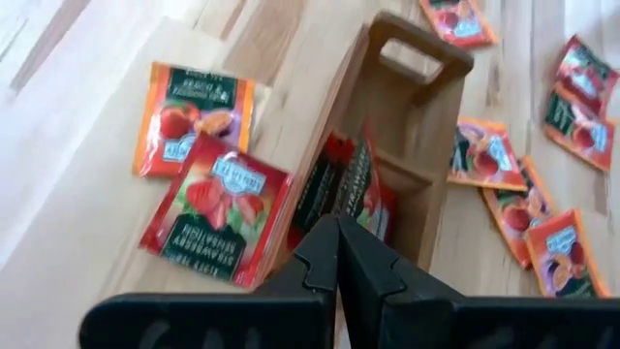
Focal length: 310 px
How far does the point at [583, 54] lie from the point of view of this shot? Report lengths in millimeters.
Roughly 329 mm.

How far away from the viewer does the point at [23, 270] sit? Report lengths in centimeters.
Roughly 15.9 cm.

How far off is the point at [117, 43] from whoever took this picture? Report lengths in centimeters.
Roughly 20.6 cm.

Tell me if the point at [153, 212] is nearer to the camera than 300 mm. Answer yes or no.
Yes.

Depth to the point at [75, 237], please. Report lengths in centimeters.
Roughly 16.9 cm.

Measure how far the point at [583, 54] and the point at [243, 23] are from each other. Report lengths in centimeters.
Roughly 35.3 cm.

